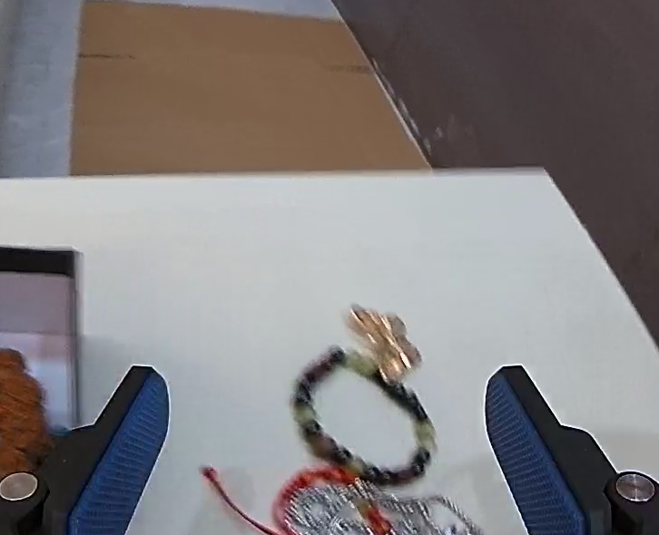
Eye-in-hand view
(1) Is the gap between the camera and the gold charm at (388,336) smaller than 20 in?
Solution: Yes
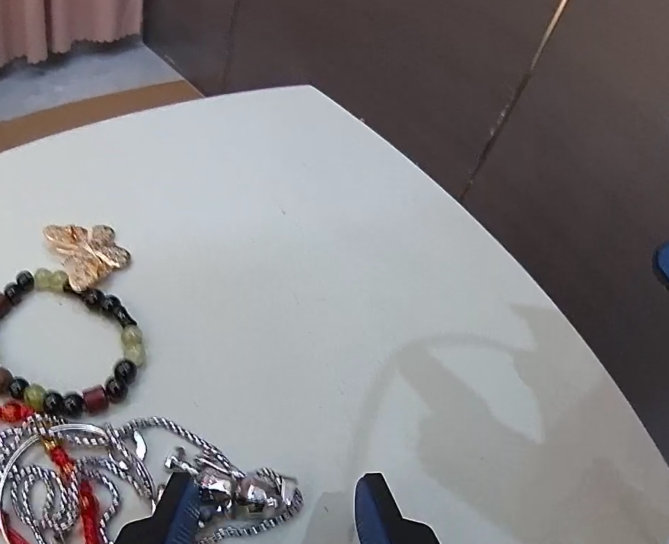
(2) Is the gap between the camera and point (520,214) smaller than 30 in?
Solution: Yes
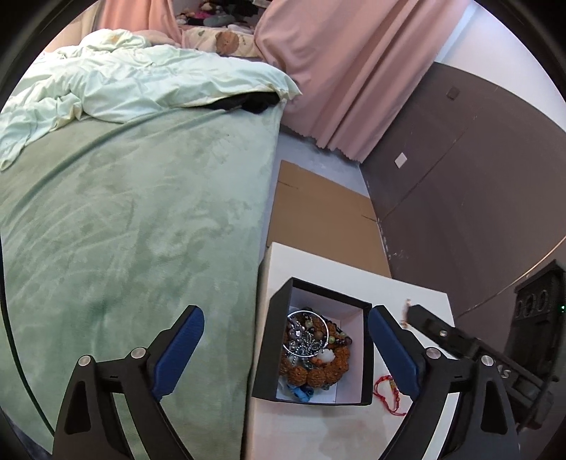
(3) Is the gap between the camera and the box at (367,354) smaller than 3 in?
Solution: No
